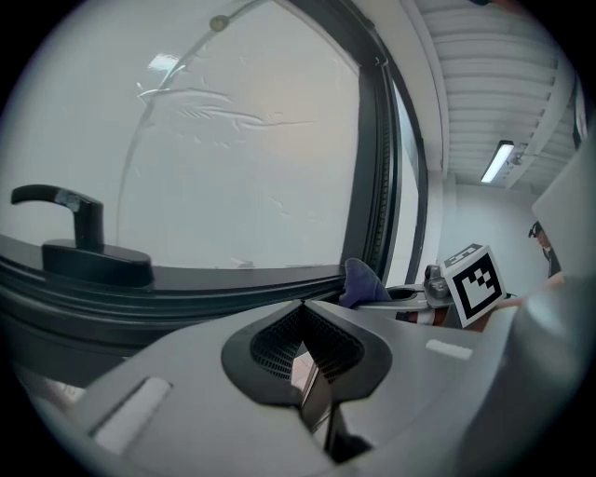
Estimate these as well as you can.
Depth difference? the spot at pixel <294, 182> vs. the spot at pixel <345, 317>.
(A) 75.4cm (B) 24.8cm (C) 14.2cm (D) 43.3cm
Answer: C
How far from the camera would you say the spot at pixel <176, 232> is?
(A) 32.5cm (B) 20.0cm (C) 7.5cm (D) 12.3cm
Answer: D
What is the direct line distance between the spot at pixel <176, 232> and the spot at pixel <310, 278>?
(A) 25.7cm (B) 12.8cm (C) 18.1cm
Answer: C
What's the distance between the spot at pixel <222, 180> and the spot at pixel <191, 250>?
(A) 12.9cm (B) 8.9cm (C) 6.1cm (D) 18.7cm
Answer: B
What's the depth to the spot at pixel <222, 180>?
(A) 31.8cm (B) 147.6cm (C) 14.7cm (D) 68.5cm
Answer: C
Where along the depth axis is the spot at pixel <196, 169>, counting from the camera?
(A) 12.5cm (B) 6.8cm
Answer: A
